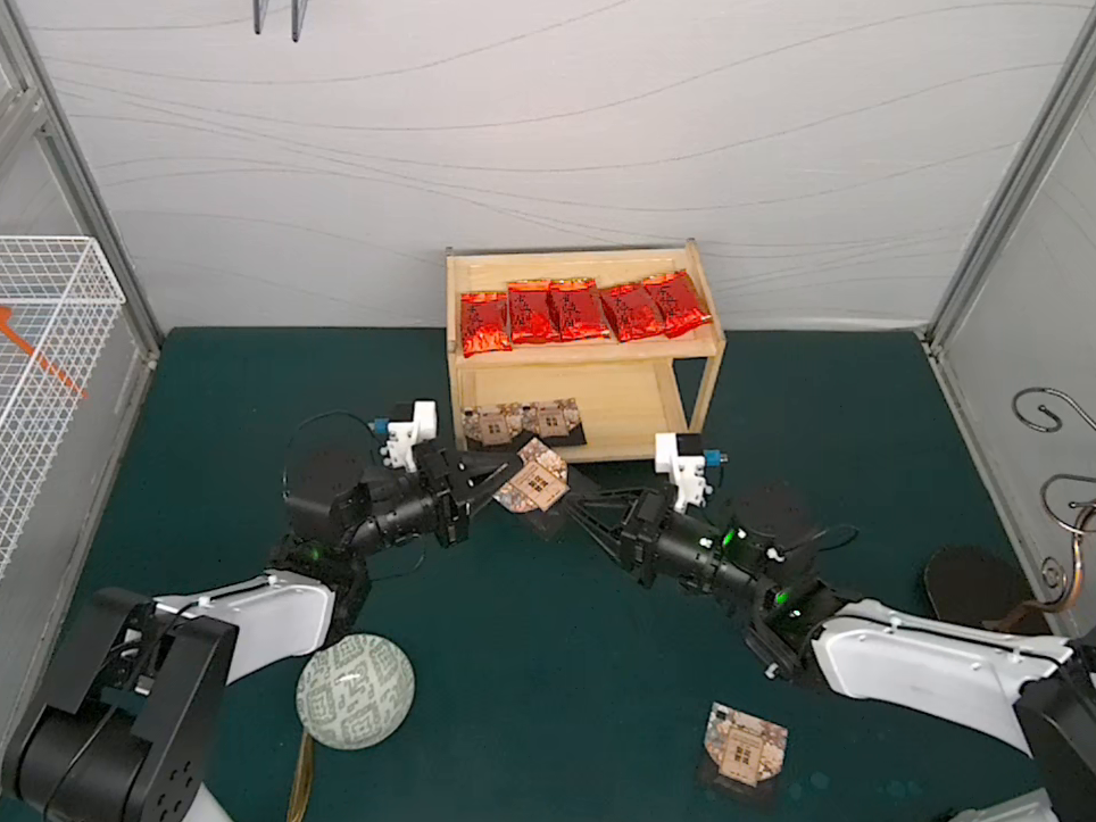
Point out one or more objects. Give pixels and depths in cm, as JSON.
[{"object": "gold knife", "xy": [295, 807], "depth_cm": 81.8}, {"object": "green patterned bowl", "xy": [355, 690], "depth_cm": 88.7}]
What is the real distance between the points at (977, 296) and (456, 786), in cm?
96.7
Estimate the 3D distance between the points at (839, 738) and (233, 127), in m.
0.975
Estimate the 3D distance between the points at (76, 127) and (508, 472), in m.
0.684
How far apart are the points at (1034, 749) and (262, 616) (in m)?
0.482
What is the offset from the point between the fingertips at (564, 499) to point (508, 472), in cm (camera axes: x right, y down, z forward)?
-5.3, -2.5, 1.6
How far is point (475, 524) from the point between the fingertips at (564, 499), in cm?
8.8
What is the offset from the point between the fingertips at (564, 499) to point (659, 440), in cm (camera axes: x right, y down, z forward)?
9.3, -5.6, 1.0
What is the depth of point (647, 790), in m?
0.828
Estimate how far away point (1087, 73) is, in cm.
93.7
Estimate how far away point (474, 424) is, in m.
1.093
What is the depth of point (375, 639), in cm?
87.6
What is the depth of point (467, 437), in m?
1.090
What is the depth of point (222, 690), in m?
0.496
